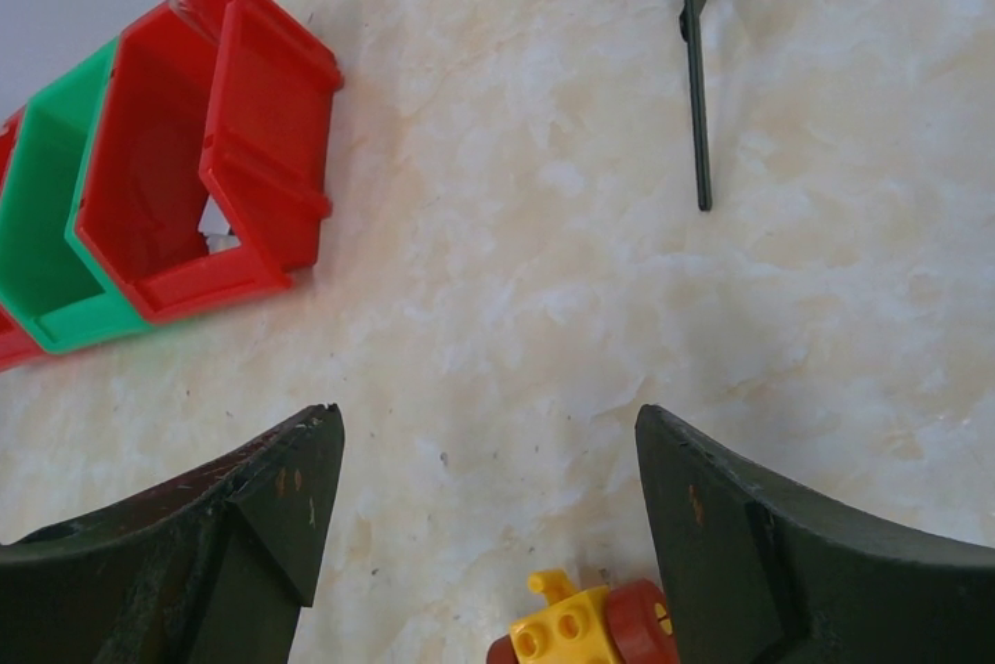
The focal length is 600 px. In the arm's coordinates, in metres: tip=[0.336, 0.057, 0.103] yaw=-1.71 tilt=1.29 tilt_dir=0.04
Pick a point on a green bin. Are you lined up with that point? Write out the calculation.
Green bin: at (42, 275)
Going straight down, the gripper lands at: (617, 467)
Offset right in the picture ~ -0.382 m
Offset up in the picture ~ 0.152 m
Picture right, in the arm's axes = (cos(yaw), sin(yaw)) = (cos(-1.71), sin(-1.71)) = (-0.139, -0.990)
Picture up, in the arm's axes = (-sin(yaw), cos(yaw)) = (0.990, -0.139)
Move = offset right * picture right + offset up * picture up = -0.382 * (-0.139, -0.990) + 0.152 * (0.990, -0.139) = (0.204, 0.357) m
Target = tip + move = (0.336, 0.057) + (0.204, 0.357) = (0.540, 0.414) m
Distance to move = sqrt(0.204**2 + 0.357**2) = 0.411 m
Lined up (within 0.02 m)? 0.411 >= 0.02, so no
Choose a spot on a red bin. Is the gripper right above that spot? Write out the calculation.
Red bin: at (213, 130)
Going straight down, the gripper lands at: (617, 467)
Offset right in the picture ~ -0.154 m
Offset up in the picture ~ 0.157 m
Picture right, in the arm's axes = (cos(yaw), sin(yaw)) = (cos(-1.71), sin(-1.71)) = (-0.139, -0.990)
Picture up, in the arm's axes = (-sin(yaw), cos(yaw)) = (0.990, -0.139)
Move = offset right * picture right + offset up * picture up = -0.154 * (-0.139, -0.990) + 0.157 * (0.990, -0.139) = (0.177, 0.131) m
Target = tip + move = (0.336, 0.057) + (0.177, 0.131) = (0.513, 0.188) m
Distance to move = sqrt(0.177**2 + 0.131**2) = 0.220 m
Lined up (within 0.02 m)? 0.220 >= 0.02, so no
